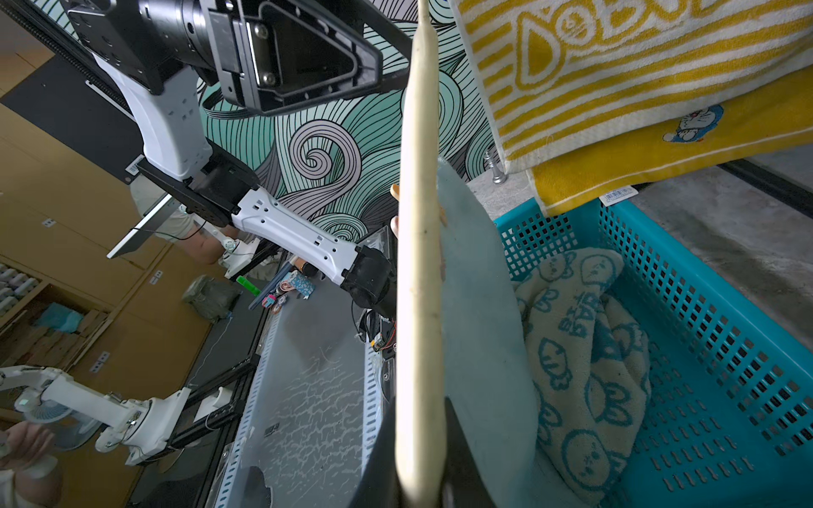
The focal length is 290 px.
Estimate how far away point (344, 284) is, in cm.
48.5
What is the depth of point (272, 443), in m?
0.56
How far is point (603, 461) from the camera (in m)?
0.28
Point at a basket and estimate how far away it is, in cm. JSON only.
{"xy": [724, 447], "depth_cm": 25.6}
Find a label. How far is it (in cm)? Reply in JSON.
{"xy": [625, 193], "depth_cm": 34.2}
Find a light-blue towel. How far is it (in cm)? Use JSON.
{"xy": [585, 339], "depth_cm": 31.8}
